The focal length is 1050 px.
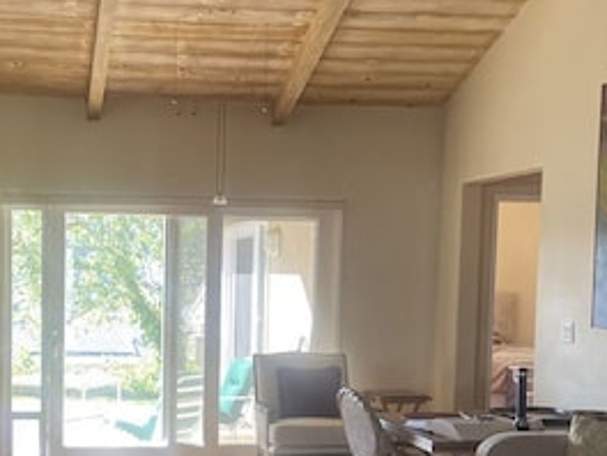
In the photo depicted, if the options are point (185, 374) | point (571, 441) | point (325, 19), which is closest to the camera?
point (571, 441)

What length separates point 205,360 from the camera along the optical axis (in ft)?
23.6

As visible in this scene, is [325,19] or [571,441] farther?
[325,19]

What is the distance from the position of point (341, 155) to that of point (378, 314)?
3.68ft

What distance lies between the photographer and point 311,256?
7.47 meters

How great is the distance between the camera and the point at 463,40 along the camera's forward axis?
665 cm

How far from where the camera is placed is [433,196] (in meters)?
7.57

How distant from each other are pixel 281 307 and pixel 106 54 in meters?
2.18

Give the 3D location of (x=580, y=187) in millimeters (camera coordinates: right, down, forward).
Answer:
(1350, -181, 5502)

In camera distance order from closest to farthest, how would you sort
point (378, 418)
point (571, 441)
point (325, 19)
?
point (571, 441)
point (378, 418)
point (325, 19)

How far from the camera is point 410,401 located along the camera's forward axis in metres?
7.08

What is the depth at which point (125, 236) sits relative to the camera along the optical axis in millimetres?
7101

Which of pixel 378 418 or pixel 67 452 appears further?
pixel 67 452

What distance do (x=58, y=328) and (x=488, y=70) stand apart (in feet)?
10.4

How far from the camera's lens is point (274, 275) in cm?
738

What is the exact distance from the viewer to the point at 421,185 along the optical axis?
297 inches

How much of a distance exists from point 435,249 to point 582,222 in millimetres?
2167

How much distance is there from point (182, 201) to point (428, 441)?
10.0 ft

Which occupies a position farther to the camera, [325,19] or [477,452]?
[325,19]

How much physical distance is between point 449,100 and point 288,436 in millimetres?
2604

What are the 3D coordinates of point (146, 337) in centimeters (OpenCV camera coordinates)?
(-107, 74, 711)

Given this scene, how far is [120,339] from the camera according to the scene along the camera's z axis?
7.05m

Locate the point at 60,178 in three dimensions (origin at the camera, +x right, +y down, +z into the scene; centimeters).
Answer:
(-161, -33, 692)
